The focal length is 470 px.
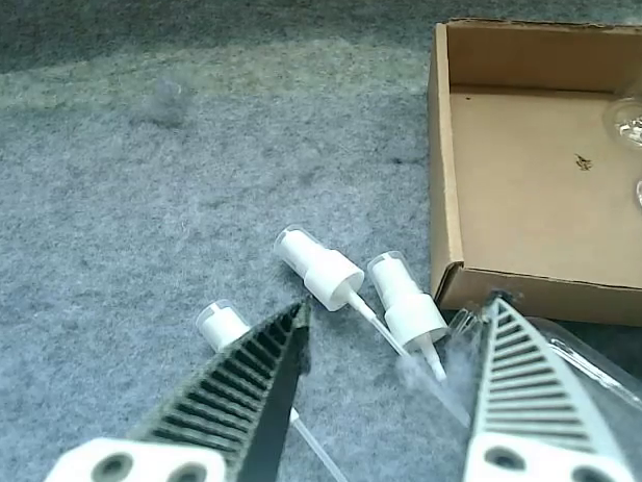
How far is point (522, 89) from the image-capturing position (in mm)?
279

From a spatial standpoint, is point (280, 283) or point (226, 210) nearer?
point (280, 283)

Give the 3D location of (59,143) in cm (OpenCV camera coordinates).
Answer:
(-15.2, -5.7, 27.5)

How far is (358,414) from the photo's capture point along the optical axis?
0.628ft

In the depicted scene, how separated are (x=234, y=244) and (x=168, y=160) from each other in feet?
0.229

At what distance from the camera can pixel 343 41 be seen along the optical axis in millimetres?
313

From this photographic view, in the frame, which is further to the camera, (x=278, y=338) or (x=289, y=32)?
(x=289, y=32)

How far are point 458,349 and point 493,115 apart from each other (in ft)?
0.470

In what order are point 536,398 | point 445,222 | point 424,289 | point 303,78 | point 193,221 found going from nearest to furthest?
point 536,398 < point 445,222 < point 424,289 < point 193,221 < point 303,78

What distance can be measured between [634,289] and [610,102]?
5.91 inches

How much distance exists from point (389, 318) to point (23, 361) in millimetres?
162

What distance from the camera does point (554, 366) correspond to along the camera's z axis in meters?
0.093

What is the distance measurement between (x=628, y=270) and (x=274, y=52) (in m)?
0.240

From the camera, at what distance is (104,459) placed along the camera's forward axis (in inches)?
2.95

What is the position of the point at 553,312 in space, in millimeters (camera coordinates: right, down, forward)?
(99, 31, 201)

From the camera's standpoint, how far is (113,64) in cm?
30.9

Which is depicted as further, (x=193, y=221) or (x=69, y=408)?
(x=193, y=221)

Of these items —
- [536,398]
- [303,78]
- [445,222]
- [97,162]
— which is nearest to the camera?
[536,398]

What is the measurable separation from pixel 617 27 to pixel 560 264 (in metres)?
0.134

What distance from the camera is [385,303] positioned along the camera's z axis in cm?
20.2

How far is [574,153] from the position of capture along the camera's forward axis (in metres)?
0.255

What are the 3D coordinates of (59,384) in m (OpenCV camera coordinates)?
(-0.112, 0.062, 0.203)

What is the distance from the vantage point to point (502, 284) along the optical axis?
0.600ft
